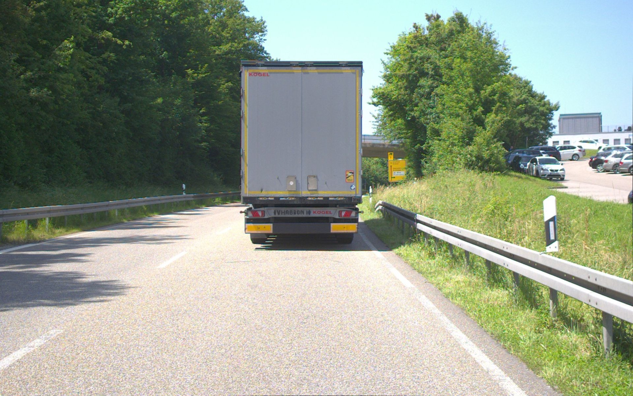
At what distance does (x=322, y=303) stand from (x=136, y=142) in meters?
53.3

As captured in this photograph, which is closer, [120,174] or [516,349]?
[516,349]

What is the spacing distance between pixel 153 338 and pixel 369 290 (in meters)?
5.20

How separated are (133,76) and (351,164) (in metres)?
42.3

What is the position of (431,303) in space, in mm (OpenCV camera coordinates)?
(1432, 1332, 13803)

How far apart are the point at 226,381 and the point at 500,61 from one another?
58.9 m

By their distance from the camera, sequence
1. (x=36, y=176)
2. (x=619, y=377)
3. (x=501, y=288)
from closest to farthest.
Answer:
(x=619, y=377) → (x=501, y=288) → (x=36, y=176)

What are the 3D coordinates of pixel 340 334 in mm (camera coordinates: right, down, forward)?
(256, 1368, 11077)

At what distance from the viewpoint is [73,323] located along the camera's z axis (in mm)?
11711

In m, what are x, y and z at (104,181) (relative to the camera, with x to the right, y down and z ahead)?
(-10.97, -0.66, 58.99)

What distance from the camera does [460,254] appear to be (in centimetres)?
1908

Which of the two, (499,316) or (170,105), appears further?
(170,105)

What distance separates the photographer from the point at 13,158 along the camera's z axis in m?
43.0

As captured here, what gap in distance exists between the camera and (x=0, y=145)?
41.5m

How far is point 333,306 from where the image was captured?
13418mm

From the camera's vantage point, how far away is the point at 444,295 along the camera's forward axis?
14.7 metres

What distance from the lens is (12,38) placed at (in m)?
43.2

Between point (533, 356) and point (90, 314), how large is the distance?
17.1ft

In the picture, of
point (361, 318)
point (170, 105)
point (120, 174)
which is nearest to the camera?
point (361, 318)

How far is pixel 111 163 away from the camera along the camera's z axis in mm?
60277

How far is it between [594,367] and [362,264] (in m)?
11.3

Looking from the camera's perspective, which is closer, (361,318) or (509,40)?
(361,318)

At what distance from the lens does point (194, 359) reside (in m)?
9.52
